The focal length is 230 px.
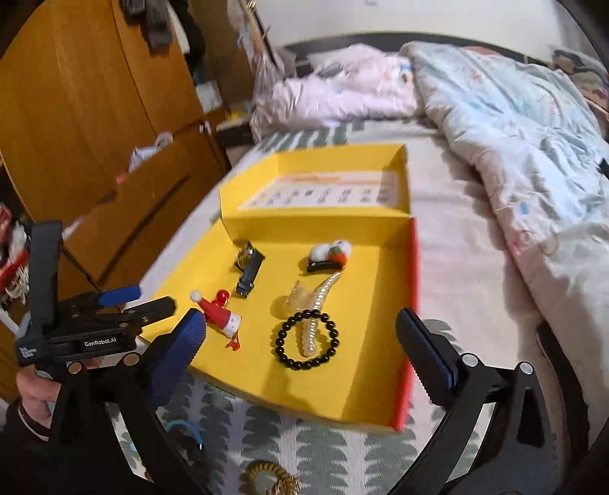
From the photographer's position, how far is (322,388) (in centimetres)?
19.7

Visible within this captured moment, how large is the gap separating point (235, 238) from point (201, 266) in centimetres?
8.6

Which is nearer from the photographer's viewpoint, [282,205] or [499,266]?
[499,266]

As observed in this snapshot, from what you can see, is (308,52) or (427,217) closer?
(427,217)

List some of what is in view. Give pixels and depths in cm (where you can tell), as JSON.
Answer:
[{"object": "blue hair tie", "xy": [187, 427]}, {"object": "Santa clip", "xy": [221, 314], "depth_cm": 26.0}, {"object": "gold coil tie", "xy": [267, 476]}, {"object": "bead bracelet", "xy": [306, 341]}, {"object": "wooden wardrobe", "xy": [95, 95]}]

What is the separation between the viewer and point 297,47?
1.177 metres

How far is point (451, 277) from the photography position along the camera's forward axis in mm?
259

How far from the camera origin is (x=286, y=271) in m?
0.338

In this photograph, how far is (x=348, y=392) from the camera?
187mm

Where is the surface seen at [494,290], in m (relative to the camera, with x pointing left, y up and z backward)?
(-0.249, -0.059, -0.223)

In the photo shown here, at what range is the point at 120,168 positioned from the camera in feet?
2.841

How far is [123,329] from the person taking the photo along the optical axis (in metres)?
0.121

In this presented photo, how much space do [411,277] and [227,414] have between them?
258 millimetres

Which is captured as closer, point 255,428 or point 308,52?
point 255,428

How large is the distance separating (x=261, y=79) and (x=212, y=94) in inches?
26.23

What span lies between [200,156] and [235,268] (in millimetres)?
1363

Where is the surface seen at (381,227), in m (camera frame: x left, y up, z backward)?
(-0.111, 0.024, -0.313)

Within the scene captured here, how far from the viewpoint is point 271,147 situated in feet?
2.475
